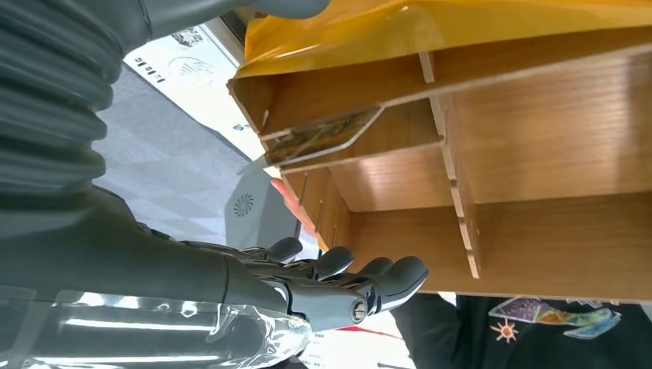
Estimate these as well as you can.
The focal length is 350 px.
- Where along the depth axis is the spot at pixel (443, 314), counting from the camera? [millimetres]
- 697 mm
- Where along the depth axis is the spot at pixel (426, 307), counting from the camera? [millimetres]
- 701 mm
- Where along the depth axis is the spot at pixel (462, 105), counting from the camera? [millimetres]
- 184 mm
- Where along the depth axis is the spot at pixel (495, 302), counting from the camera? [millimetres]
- 679 mm
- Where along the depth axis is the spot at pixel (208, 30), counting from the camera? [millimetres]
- 195 mm
